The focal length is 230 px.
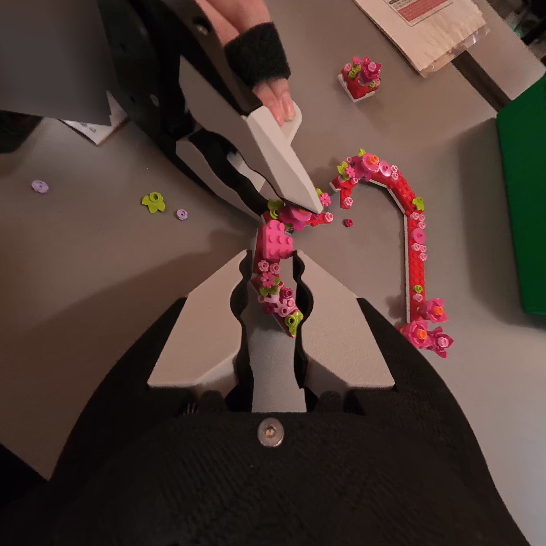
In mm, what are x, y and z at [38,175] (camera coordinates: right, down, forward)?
(-159, -66, 155)

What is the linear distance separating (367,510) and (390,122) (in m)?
0.320

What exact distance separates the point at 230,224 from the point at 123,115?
0.381ft

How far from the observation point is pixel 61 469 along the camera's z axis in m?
0.048

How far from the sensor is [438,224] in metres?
0.244

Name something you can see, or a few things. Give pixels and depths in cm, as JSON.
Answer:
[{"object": "dark pink stud", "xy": [348, 222], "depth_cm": 20.9}, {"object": "green box", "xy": [523, 206], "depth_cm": 26.2}, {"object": "small red flower block", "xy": [359, 78], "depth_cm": 23.0}, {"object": "pink heart brick", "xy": [273, 242], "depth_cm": 14.3}, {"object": "red curved lego strip", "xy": [277, 304], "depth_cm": 14.7}, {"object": "paper bag", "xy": [419, 29], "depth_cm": 29.7}]

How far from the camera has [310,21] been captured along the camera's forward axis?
9.95 inches

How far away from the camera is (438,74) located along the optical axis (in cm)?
29.5

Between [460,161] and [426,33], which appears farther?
[426,33]

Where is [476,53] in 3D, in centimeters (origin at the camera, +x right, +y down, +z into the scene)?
(29.1, -31.4, 32.8)

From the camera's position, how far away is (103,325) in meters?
0.149

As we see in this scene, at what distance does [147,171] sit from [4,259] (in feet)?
0.341

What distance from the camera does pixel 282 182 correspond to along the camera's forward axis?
129mm

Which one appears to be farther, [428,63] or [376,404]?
[428,63]

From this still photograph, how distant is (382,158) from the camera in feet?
0.793

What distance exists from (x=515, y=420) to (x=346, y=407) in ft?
0.929

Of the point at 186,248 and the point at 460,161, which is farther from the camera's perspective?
the point at 460,161

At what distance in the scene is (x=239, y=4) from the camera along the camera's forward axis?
108 millimetres
